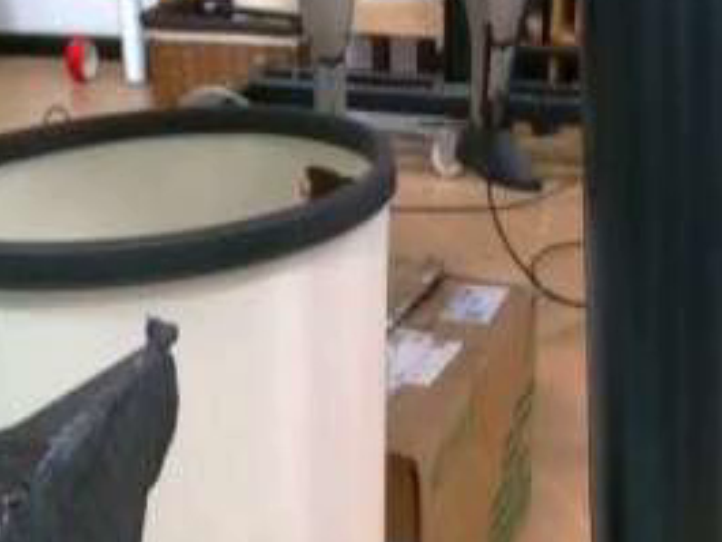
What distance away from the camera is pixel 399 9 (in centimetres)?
199.2

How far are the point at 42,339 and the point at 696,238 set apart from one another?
0.699 feet

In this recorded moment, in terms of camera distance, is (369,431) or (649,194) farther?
(369,431)

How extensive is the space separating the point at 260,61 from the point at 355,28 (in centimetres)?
23.4

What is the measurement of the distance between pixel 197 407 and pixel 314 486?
0.060 m

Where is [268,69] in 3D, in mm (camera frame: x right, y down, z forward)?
(-200, -341, 2069)

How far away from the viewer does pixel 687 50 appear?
0.202 metres

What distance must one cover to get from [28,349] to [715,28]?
23.1 cm

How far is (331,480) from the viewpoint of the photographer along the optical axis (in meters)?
0.362

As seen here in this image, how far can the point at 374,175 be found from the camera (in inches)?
14.46

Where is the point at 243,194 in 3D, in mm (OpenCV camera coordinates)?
(-62, -31, 502)

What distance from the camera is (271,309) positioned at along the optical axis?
322mm

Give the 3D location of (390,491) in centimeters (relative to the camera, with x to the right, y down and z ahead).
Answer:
(2.5, 12.4, 65.6)

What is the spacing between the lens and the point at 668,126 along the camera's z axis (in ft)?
0.675

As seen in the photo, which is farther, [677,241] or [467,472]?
[467,472]

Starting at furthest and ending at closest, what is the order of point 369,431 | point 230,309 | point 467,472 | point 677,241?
1. point 467,472
2. point 369,431
3. point 230,309
4. point 677,241

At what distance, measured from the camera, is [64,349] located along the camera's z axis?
30.8 centimetres

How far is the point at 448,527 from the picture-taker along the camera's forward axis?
2.341 ft

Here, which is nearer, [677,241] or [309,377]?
[677,241]

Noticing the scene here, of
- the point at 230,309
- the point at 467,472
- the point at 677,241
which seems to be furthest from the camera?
the point at 467,472

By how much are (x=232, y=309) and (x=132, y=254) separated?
0.117ft

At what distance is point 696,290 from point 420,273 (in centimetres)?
70.5

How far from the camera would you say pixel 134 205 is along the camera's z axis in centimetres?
49.6
